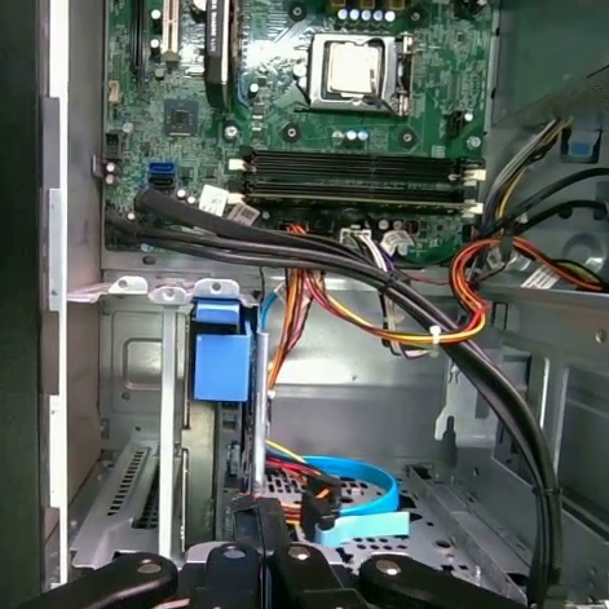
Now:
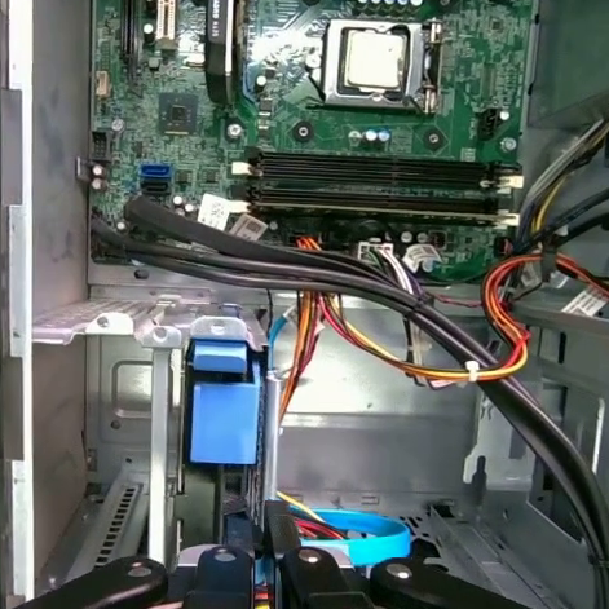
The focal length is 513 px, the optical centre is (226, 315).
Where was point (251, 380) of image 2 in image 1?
[243, 332]
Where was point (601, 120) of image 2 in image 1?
[554, 120]
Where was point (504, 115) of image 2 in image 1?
[469, 117]
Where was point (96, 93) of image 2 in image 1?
[108, 100]
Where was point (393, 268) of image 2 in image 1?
[371, 250]
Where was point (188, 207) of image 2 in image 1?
[190, 199]
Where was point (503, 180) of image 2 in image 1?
[468, 173]
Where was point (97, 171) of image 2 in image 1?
[110, 168]
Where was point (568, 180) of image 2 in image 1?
[527, 173]
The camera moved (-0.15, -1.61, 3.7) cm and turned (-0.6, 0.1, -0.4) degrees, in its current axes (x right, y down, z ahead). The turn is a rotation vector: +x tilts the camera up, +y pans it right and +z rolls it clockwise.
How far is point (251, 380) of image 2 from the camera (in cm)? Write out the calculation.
In image 1: (243, 332)
Lens distortion: small
Without the rotation = (243, 332) rotated by (0.6, -0.1, 0.4) degrees = (242, 327)
Parallax in y = 327 - 380 = -53 px
Pixels from centre = 327 - 315 = 12 px
Depth = (focal length * move down - pixels from centre * move ahead) / parallax = (513 * (-1.61) - 12 * 3.7) / (-53) = (-825.93 - 44.4) / (-53) = -870.33 / (-53) = 16.4 cm
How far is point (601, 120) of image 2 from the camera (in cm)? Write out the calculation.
In image 1: (554, 120)
Lens distortion: small
Without the rotation = (554, 120) rotated by (0.6, -0.1, 0.4) degrees = (555, 116)
Parallax in x = 555 - 601 = -46 px
Pixels from centre = 555 - 226 = 329 px
Depth = (focal length * move right - pixels from centre * move ahead) / parallax = (513 * (-0.15) - 329 * 3.7) / (-46) = (-76.95 - 1217.3) / (-46) = -1294.25 / (-46) = 28.1 cm
